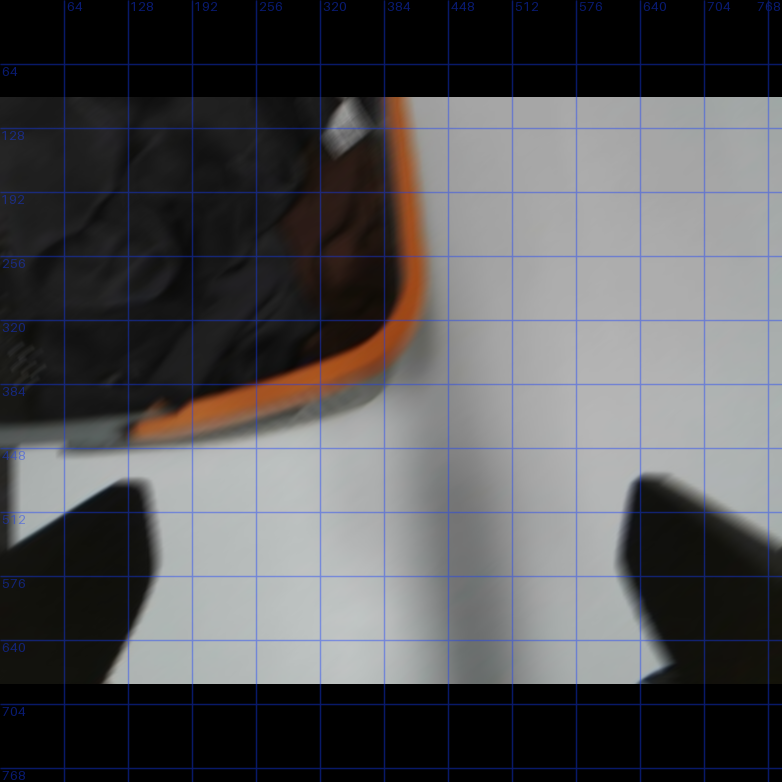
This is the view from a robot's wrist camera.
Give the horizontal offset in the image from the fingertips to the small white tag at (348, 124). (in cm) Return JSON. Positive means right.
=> {"right_cm": -2.2}
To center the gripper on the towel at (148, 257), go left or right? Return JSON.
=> {"estimate": "left"}
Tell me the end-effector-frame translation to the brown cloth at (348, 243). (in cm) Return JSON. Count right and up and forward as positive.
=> {"right_cm": -2.1, "up_cm": 0.9, "forward_cm": 27.4}
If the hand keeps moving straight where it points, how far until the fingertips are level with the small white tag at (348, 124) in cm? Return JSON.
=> {"estimate_cm": 33.3}
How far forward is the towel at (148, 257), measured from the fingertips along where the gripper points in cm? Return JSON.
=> {"estimate_cm": 31.1}
